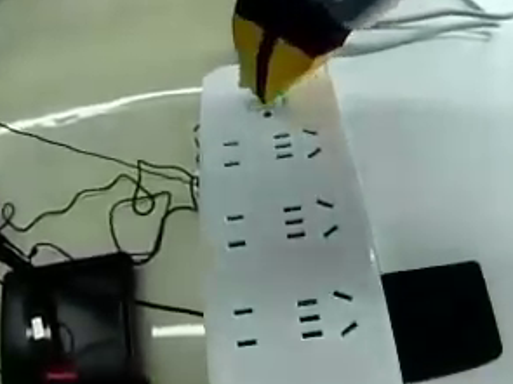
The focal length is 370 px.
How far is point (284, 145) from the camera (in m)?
0.173
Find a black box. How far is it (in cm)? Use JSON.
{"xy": [72, 331], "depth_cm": 76.1}
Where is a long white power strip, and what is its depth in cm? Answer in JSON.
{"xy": [296, 285], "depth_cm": 14.4}
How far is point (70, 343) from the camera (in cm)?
74.8
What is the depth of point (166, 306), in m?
0.874
